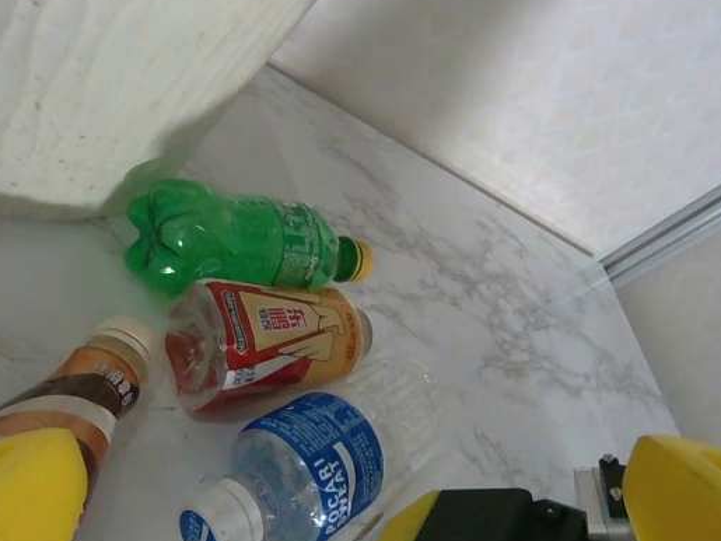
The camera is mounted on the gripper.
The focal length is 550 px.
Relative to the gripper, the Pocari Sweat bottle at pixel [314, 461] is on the left.
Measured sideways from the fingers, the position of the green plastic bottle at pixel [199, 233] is 7.9cm left.
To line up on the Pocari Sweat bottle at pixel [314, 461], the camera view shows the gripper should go down.
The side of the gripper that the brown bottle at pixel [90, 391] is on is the left.
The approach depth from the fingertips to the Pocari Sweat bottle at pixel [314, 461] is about 10.0cm.
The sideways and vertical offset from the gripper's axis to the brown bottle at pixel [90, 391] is 10.4cm left and 6.7cm down.
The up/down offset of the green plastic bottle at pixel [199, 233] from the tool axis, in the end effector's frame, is 3.8cm down.
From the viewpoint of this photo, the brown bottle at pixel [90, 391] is 21.4cm away.
